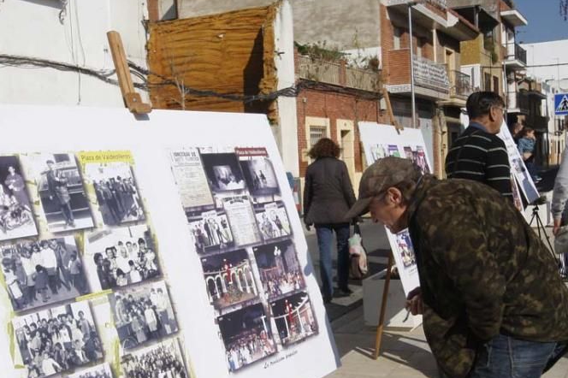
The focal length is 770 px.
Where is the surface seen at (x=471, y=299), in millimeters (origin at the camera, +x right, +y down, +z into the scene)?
(622, 367, 2522)

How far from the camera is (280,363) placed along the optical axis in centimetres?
327

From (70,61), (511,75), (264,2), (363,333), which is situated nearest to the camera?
(363,333)

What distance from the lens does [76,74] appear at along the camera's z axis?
1326 cm

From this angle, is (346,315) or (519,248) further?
(346,315)

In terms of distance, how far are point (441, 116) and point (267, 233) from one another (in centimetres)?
3196

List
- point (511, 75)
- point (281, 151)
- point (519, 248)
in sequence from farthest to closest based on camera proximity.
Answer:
point (511, 75) > point (281, 151) > point (519, 248)

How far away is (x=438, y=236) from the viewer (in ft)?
8.22

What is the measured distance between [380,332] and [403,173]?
340 centimetres

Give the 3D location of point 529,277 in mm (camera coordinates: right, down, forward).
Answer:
(860, 311, 2676)

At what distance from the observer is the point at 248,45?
19160 millimetres

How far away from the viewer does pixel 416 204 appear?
8.63ft

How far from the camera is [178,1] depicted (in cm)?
2793

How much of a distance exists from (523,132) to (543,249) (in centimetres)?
695

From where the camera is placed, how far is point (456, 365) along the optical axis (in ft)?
8.84

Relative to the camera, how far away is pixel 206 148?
11.0ft

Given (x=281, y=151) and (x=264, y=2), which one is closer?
(x=281, y=151)

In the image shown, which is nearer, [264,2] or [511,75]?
[264,2]

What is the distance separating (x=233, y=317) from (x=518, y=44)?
54.7 meters

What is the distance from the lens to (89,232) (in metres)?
2.60

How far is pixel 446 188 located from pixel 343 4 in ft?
85.6

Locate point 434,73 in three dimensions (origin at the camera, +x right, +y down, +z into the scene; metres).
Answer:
(6.08, -4.65, 31.08)

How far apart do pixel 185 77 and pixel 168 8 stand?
36.1 ft
